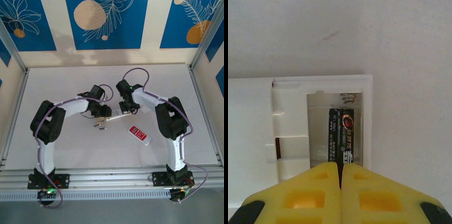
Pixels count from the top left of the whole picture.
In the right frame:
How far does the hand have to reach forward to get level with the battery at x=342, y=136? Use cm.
About 1.0cm.
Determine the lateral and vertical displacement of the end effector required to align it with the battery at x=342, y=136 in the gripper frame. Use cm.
0.0cm to the right; 1.1cm up.
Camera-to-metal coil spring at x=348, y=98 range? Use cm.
About 9.9cm.
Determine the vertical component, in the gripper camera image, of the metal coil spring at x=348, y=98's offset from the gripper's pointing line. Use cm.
2.4cm up.
